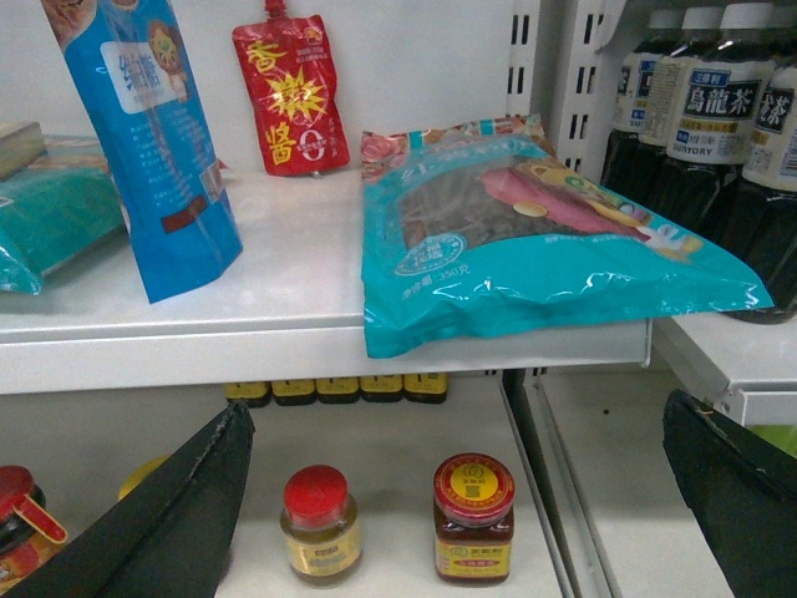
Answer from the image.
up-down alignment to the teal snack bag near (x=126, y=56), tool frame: 2.1 inches up
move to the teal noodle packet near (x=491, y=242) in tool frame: 1.5 inches right, then 1.5 inches down, then 7.3 inches forward
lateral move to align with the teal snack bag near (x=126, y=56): 6.0 inches left
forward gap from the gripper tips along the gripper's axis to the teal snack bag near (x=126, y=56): 8.3 inches
